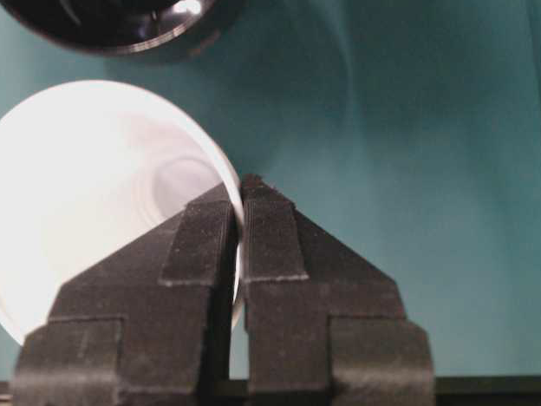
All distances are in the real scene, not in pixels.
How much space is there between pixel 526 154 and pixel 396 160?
5.1 cm

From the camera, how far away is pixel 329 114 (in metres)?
0.219

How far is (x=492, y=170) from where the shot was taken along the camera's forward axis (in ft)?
0.728

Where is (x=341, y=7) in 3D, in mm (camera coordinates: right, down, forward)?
(27, -74, 213)

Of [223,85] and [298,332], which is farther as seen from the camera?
[223,85]

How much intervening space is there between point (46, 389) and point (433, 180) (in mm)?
176

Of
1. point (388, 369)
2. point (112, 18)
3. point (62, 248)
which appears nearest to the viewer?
point (388, 369)

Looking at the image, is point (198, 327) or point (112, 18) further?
point (112, 18)

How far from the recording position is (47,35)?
151mm

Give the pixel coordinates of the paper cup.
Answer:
(88, 193)

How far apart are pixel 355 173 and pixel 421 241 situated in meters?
0.039

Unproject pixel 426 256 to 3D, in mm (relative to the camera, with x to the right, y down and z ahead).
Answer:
(63, 22, 228)

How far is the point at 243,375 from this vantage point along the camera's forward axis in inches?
9.36

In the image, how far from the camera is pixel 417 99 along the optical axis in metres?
0.217

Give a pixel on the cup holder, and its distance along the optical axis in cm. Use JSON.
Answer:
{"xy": [114, 19], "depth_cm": 20.9}

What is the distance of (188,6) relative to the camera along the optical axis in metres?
0.211

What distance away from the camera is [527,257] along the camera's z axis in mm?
227

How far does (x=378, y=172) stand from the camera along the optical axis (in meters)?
0.222

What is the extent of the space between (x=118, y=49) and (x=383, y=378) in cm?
11.1
